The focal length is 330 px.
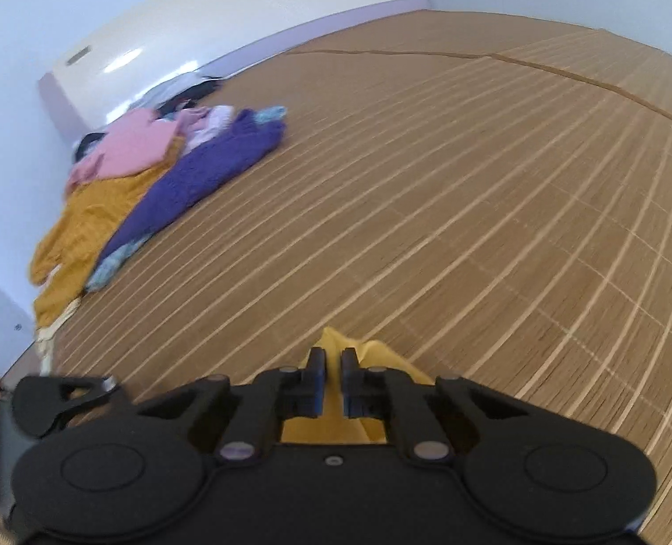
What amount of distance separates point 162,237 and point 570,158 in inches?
18.79

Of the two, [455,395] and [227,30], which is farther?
[227,30]

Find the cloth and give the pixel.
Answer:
[336,342]

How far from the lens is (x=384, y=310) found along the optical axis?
0.680 ft

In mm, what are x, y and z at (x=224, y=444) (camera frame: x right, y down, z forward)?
(-22, 34, 55)

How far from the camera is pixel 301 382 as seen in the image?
0.10 metres

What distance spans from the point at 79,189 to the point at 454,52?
0.79 metres

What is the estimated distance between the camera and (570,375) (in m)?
0.14

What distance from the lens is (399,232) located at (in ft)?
0.82

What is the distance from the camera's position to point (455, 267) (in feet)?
0.70

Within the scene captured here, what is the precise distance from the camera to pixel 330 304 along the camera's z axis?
8.85 inches

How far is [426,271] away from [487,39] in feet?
2.53

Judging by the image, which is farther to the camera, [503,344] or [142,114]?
[142,114]

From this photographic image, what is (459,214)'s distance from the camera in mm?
242

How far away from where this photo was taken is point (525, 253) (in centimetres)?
19.9

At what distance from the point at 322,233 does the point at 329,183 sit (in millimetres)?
77

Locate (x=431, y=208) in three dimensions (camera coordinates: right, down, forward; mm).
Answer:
(78, -52, 257)

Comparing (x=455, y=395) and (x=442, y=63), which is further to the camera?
(x=442, y=63)
